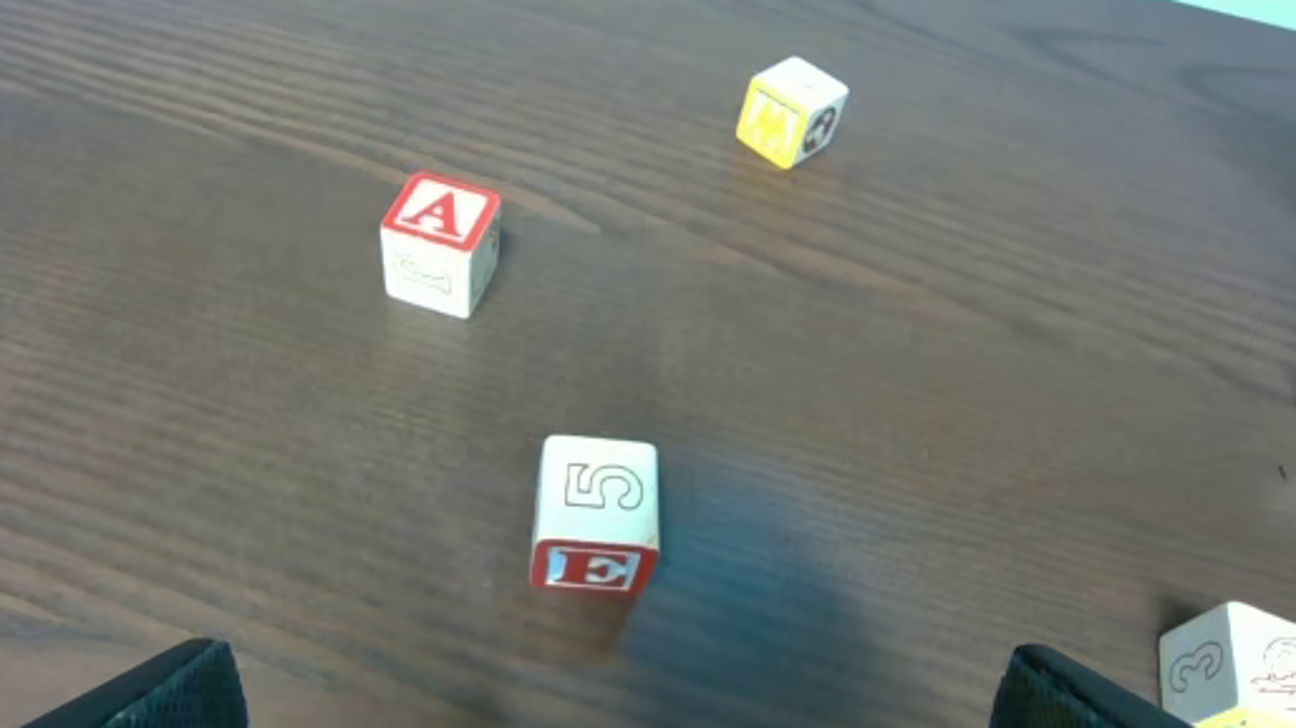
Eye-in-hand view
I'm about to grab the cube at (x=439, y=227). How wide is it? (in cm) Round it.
4 cm.
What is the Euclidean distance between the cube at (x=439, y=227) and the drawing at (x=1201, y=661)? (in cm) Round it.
25 cm.
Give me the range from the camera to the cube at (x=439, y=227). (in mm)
251 mm.
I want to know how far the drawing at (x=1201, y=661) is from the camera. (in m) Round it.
0.22 m.
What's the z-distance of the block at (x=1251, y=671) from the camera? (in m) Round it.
0.20 m.
